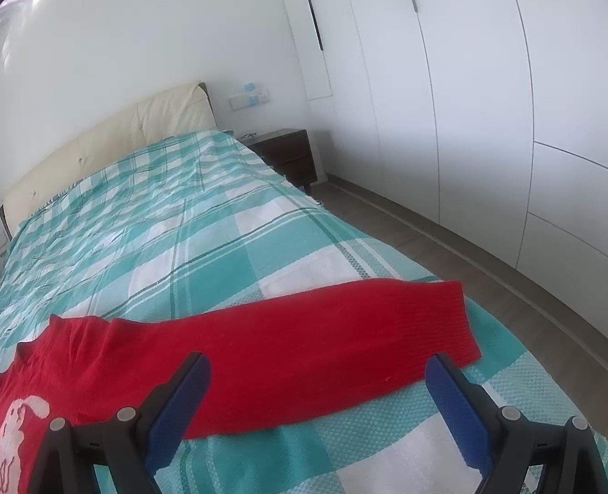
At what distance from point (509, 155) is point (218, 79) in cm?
164.7

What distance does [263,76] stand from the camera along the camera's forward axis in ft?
5.27

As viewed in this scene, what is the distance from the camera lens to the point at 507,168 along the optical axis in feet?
2.17

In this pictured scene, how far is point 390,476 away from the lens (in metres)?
0.10

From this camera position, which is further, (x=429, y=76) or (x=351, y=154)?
(x=351, y=154)

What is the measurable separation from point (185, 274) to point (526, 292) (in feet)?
3.23

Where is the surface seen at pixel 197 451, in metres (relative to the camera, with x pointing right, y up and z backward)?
(-0.075, -0.136, -0.143)

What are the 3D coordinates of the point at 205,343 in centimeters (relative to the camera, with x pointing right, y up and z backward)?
(-8.2, -7.7, -21.0)

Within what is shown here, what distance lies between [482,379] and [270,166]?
1536 mm

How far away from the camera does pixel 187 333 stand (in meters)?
0.22

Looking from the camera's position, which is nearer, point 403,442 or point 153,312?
point 403,442

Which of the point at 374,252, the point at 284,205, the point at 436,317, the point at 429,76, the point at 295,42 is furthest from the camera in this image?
the point at 295,42

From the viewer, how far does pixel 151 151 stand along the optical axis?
1.26 metres

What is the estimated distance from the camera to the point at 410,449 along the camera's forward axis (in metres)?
0.12

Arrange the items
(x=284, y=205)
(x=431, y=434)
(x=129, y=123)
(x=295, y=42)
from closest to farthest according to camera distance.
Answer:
(x=431, y=434) → (x=284, y=205) → (x=129, y=123) → (x=295, y=42)

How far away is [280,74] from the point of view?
163.8 centimetres

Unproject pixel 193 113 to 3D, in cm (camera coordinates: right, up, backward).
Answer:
(-63.4, 77.7, -138.7)

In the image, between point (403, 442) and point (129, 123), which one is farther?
point (129, 123)

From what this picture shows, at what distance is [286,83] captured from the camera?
1680 mm

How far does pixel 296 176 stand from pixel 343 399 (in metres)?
1.56

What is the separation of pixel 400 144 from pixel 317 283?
108.6 cm

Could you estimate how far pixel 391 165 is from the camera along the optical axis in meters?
1.25

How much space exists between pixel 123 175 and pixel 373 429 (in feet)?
4.94
